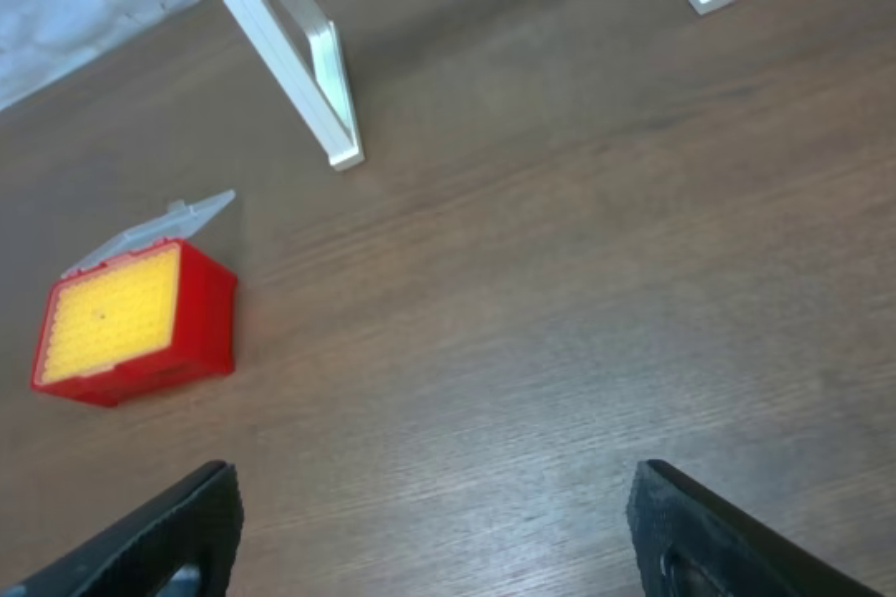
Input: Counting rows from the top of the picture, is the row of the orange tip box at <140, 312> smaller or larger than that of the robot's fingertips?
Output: Smaller
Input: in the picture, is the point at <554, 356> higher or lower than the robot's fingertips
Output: Higher
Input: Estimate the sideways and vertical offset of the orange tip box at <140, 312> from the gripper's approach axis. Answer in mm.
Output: left 201, down 105
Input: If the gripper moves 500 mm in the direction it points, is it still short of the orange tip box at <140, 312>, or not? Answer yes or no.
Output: No
